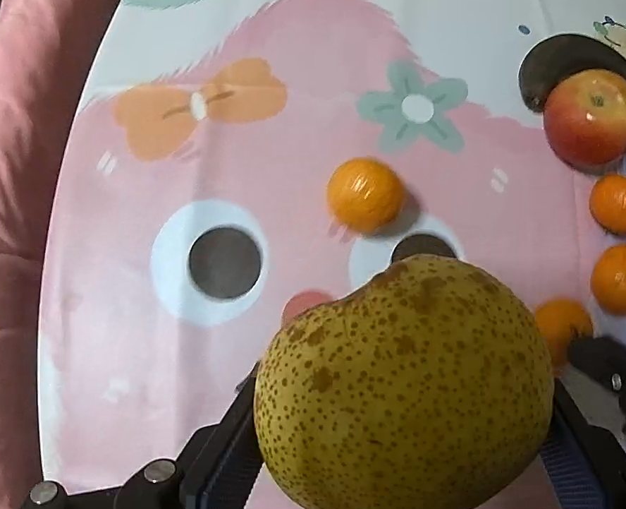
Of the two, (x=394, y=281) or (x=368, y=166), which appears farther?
(x=368, y=166)

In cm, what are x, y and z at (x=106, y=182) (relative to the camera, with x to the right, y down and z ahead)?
(-12.7, -4.4, 24.1)

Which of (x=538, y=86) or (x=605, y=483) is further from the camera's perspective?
(x=538, y=86)

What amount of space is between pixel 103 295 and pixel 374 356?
0.20m

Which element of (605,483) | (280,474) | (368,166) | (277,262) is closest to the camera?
(605,483)

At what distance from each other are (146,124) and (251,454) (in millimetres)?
221

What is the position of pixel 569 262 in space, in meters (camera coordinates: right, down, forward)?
(0.164, 0.004, 0.244)

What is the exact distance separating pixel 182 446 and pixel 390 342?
0.602 feet

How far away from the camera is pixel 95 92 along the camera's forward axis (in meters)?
0.25

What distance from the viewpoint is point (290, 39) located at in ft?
0.88

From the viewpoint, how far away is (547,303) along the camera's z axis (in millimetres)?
222

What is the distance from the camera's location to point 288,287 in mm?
232

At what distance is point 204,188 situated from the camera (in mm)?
243

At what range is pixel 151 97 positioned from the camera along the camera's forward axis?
254mm

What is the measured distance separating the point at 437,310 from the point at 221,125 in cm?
21.2

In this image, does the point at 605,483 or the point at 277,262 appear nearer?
the point at 605,483

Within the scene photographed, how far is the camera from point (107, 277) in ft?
0.75

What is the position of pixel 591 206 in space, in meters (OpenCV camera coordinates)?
(0.181, -0.034, 0.242)

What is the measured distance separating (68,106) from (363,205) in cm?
44.9

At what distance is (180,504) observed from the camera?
0.233ft

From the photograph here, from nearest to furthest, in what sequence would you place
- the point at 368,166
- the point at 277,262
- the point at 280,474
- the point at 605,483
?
1. the point at 605,483
2. the point at 280,474
3. the point at 368,166
4. the point at 277,262

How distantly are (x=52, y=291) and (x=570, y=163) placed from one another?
0.35m

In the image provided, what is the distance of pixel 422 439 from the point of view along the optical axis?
69mm
